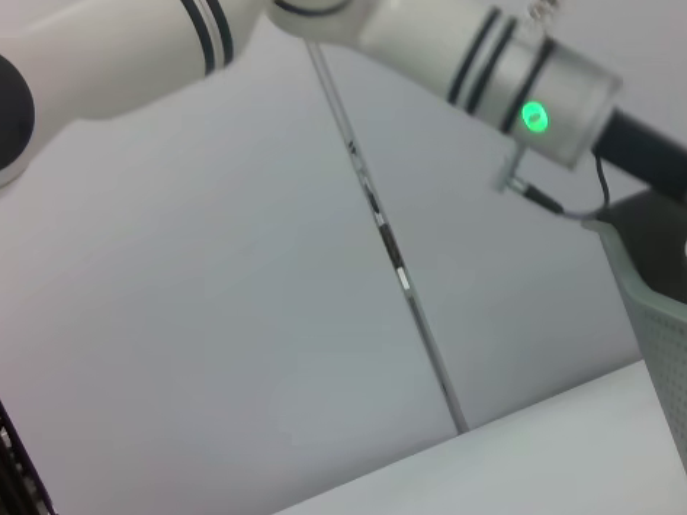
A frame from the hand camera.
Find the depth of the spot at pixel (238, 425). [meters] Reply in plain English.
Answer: The range from the camera to the spot at pixel (238, 425) is 0.835 m.
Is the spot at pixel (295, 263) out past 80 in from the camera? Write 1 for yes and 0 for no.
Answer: 0
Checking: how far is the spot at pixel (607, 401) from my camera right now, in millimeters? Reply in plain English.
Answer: The spot at pixel (607, 401) sits 762 mm from the camera.
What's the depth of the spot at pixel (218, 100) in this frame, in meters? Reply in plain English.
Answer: The z-distance from the camera to the spot at pixel (218, 100) is 0.782 m.
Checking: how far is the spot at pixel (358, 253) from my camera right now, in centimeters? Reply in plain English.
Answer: The spot at pixel (358, 253) appears at a camera distance of 81.1 cm.
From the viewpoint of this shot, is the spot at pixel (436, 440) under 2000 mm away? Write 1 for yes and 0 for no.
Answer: 1
